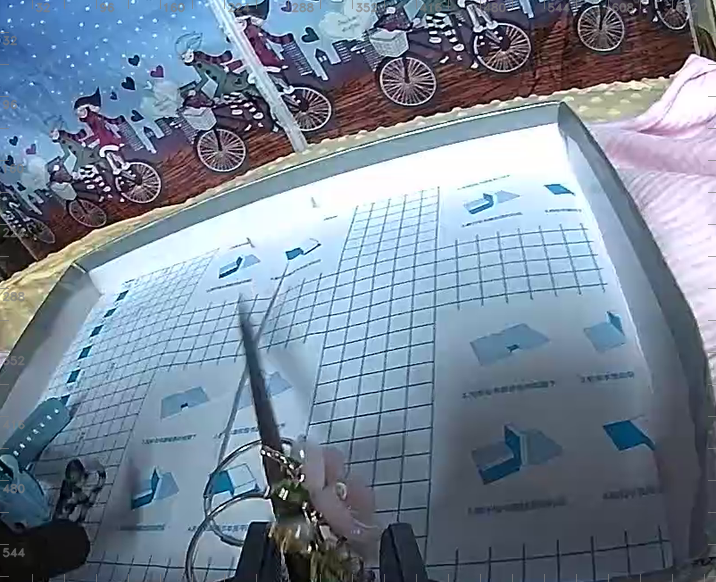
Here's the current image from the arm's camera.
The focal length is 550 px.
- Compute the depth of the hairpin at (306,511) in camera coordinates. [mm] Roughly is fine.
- Seen from the camera, the hairpin at (306,511) lies at a depth of 121 millimeters.
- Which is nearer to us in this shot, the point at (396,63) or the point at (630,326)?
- In the comparison between the point at (396,63) and the point at (630,326), the closer to the camera is the point at (630,326).
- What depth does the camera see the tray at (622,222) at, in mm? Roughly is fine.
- The tray at (622,222) is at a depth of 189 millimeters.
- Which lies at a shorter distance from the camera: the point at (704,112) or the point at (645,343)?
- Depth-wise, of the point at (704,112) and the point at (645,343), the nearer is the point at (645,343).
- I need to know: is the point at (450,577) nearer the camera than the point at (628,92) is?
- yes
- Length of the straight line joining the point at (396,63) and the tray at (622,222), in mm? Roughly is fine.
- The vector from the point at (396,63) to the tray at (622,222) has a length of 773 millimeters.
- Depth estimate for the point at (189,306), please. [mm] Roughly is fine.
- The camera sees the point at (189,306) at a depth of 306 millimeters.
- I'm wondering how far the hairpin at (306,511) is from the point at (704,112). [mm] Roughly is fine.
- The estimated distance from the hairpin at (306,511) to the point at (704,112) is 247 millimeters.
